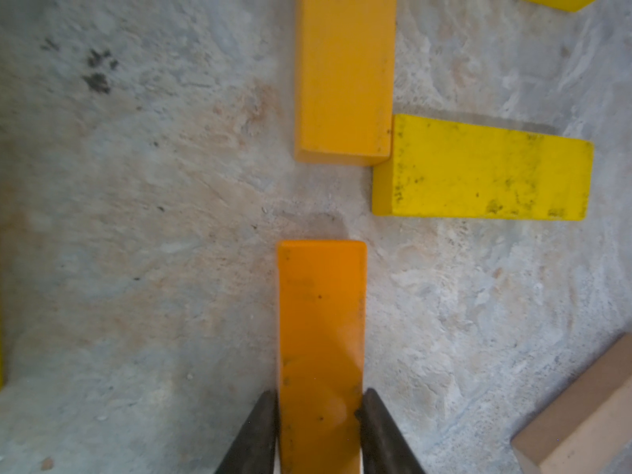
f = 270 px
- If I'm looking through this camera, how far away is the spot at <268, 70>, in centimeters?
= 8
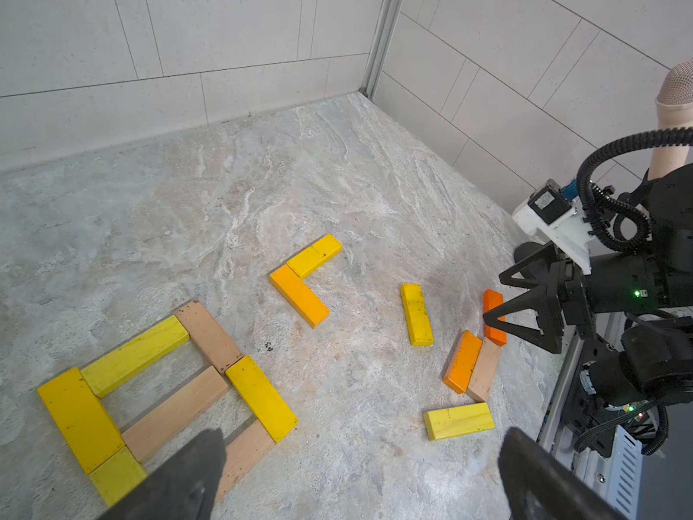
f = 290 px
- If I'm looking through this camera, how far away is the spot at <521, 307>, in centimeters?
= 32
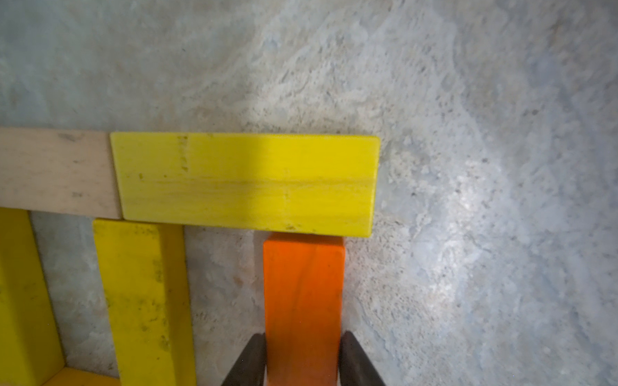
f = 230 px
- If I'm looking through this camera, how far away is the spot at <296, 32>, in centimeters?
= 8
